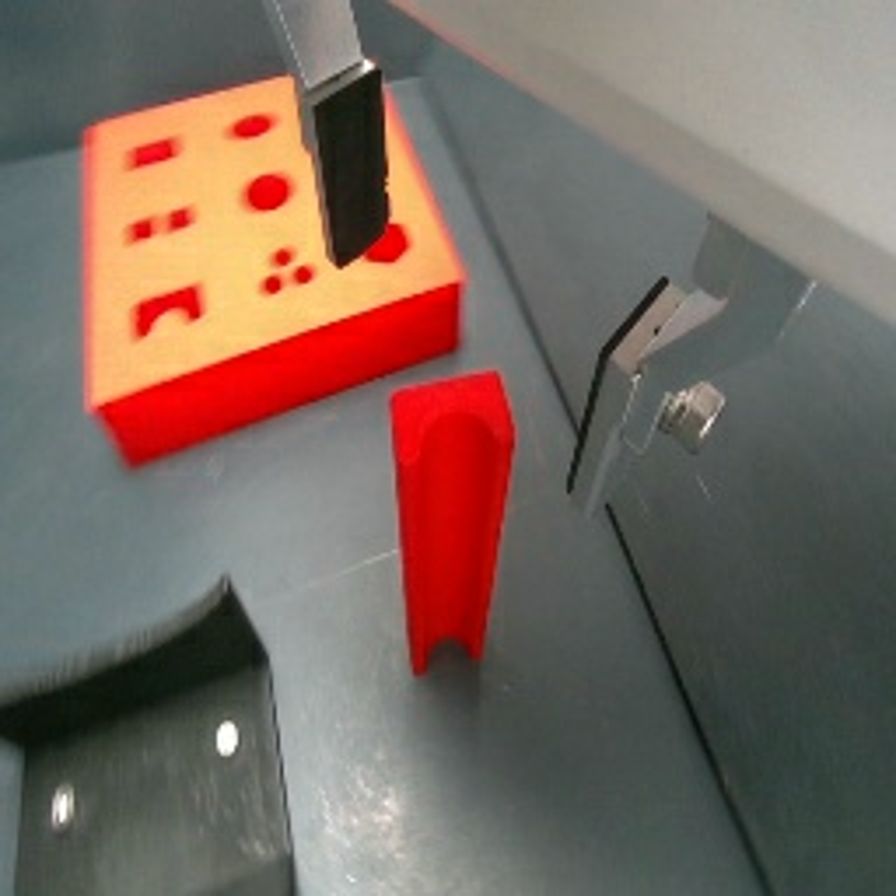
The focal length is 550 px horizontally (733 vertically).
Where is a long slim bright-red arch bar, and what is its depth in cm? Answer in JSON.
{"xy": [453, 439], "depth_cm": 18.6}
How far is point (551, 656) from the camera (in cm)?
29.6
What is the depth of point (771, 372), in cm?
27.4
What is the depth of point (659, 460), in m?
0.311
